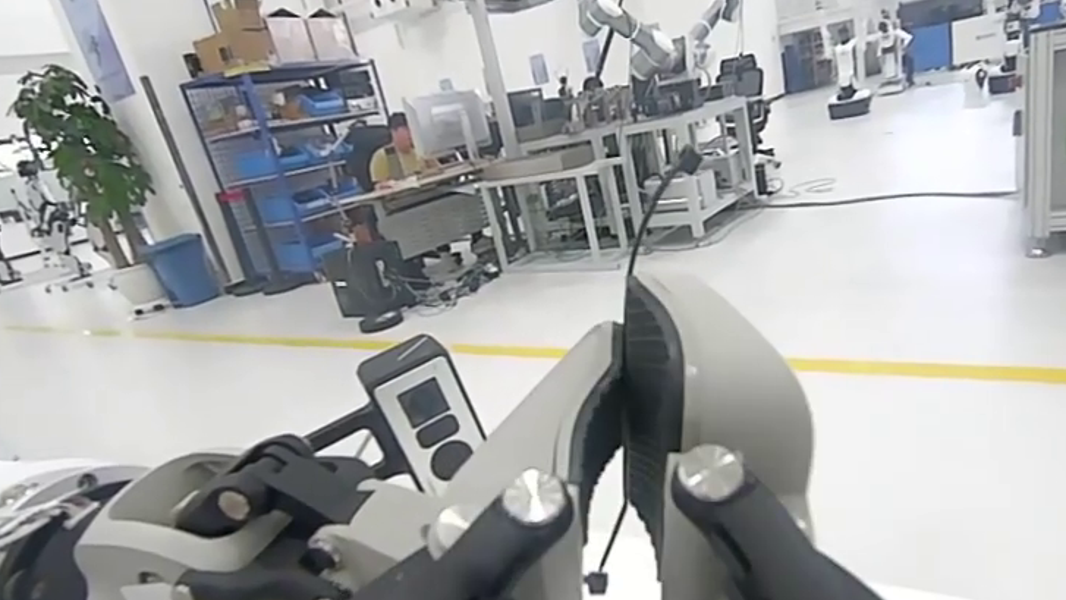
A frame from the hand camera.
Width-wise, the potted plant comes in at 0.51 m.
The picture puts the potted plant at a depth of 4.07 m.
